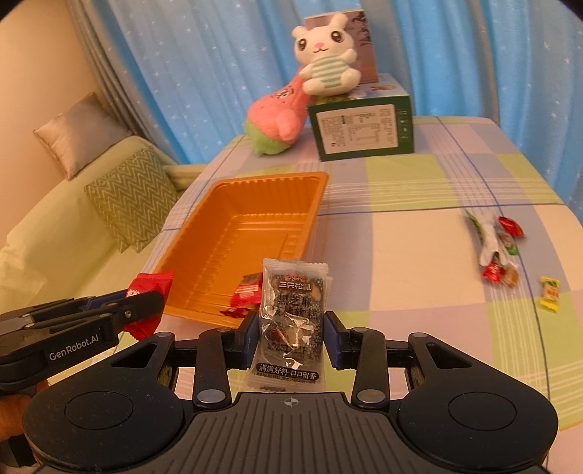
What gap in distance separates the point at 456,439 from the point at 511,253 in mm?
371

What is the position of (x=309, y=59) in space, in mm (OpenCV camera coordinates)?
(39, -388, 449)

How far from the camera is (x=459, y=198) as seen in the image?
0.383 metres

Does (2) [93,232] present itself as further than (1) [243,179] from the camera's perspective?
Yes

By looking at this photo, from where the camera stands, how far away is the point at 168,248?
1.268ft

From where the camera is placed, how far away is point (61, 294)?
0.973 metres

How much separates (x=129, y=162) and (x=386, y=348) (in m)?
1.395

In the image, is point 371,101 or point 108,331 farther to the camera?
point 371,101

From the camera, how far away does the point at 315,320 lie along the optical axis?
14.0 centimetres

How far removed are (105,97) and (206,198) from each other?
56.65 inches

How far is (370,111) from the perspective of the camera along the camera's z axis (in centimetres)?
46.0

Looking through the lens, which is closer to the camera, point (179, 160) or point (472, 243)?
point (472, 243)

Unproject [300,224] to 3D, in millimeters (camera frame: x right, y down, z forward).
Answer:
(16, -45, 442)

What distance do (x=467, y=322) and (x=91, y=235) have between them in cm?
144.0

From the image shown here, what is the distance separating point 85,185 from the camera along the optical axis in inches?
39.73

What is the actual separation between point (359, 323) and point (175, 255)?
27.8cm

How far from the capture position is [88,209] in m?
1.033

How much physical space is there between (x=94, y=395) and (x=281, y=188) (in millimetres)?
423

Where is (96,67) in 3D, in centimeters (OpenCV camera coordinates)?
(-111.6, -106.0, 98.6)

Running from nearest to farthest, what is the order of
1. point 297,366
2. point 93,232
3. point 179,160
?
point 297,366, point 93,232, point 179,160

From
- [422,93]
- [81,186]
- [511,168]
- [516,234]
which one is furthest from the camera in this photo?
[81,186]

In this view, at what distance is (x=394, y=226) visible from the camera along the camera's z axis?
38.6 centimetres

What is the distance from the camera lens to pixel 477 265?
0.984 ft
